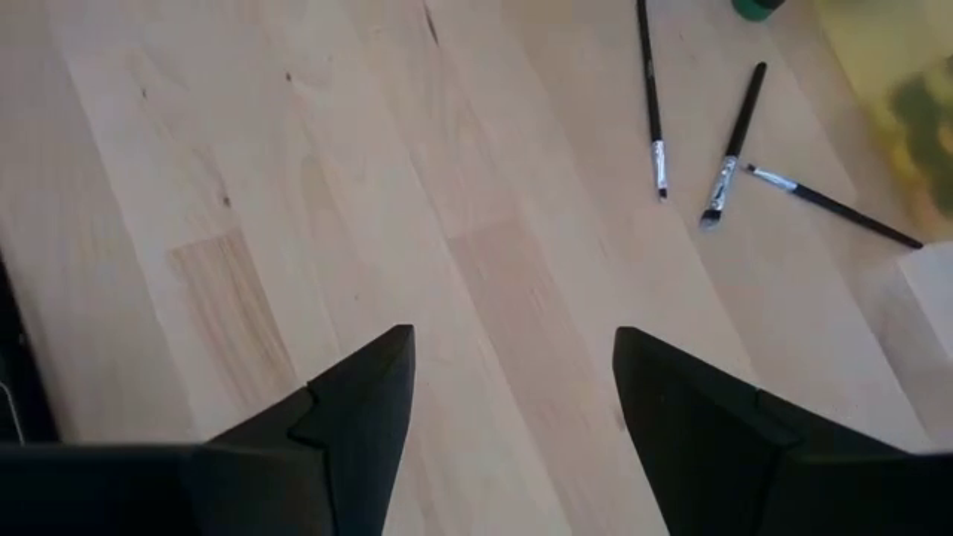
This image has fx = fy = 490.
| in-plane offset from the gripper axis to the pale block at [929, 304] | 29.4 cm to the right and 8.2 cm down |
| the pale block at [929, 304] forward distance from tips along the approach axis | 19.7 cm |
